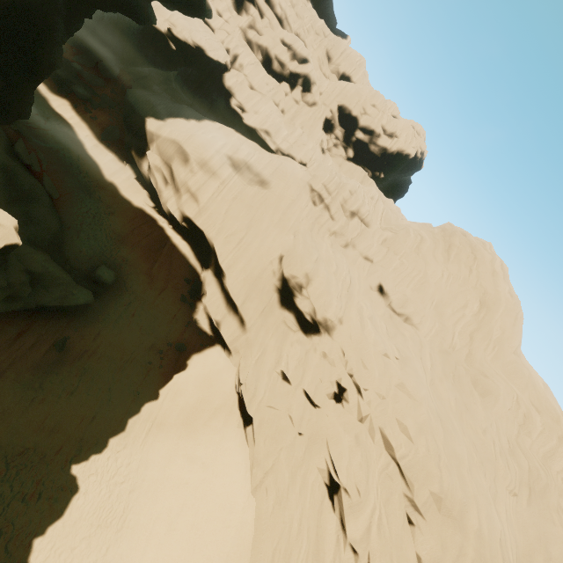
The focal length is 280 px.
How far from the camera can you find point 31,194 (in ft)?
53.2

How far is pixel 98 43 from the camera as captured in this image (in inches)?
1065

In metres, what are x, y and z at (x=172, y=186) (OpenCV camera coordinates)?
(-9.67, -8.42, 25.06)

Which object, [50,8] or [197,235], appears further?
[197,235]

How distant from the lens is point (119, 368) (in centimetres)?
1773

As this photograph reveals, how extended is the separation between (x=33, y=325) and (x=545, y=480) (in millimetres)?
31974

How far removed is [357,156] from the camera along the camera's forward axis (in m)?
39.0

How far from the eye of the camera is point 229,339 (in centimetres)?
2227

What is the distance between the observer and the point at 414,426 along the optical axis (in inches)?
683

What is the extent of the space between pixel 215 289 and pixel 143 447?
11.8m

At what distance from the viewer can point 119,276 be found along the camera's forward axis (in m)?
20.2

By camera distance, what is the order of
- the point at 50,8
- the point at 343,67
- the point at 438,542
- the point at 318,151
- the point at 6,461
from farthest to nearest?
the point at 343,67 > the point at 318,151 > the point at 438,542 > the point at 6,461 > the point at 50,8

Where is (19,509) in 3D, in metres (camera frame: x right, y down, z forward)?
(-11.24, 9.80, 12.09)

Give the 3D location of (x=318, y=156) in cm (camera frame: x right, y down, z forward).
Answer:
(416, -1396, 3134)

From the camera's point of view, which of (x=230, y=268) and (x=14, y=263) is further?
(x=230, y=268)

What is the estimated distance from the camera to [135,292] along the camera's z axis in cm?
2070

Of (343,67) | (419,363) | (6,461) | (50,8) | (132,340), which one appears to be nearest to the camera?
(50,8)

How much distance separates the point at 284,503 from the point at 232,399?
6775 mm

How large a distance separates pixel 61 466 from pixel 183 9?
25362 mm

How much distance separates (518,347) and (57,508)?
33.5m

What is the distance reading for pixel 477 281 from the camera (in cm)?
2631

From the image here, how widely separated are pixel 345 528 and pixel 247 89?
37.1 meters
